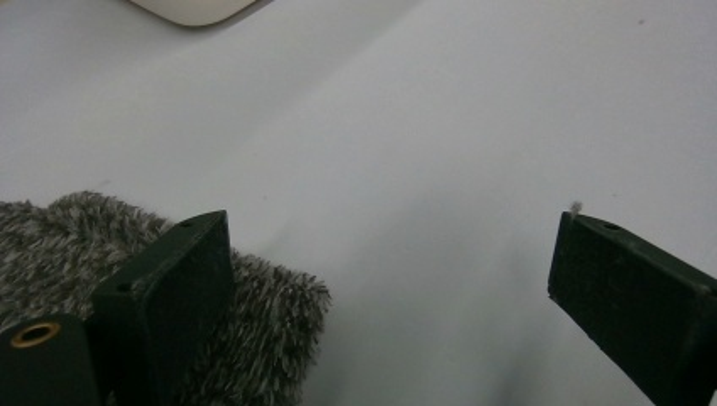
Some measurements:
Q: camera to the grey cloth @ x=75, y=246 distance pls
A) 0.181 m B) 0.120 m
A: B
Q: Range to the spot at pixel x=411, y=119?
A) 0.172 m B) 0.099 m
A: A
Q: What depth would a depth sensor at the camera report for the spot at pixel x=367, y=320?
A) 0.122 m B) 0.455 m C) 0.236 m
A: A
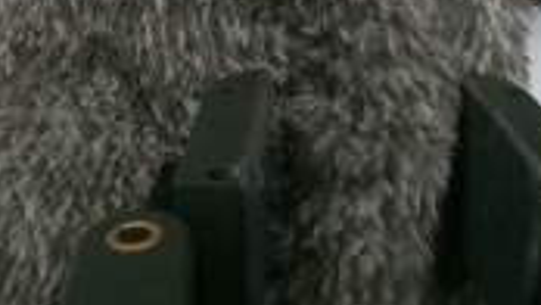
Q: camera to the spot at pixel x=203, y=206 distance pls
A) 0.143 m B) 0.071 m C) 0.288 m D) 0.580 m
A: B
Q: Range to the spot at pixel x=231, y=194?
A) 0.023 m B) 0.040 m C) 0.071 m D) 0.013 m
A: C
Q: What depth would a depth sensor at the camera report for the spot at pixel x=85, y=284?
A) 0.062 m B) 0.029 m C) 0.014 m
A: A
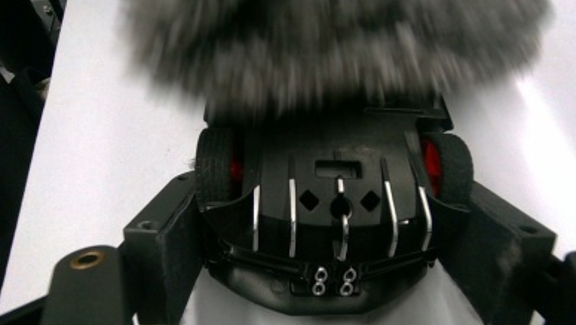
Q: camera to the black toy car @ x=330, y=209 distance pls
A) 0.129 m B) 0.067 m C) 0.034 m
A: B
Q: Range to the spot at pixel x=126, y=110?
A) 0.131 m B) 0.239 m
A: A
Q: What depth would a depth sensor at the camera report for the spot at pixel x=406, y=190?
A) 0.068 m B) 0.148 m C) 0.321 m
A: A
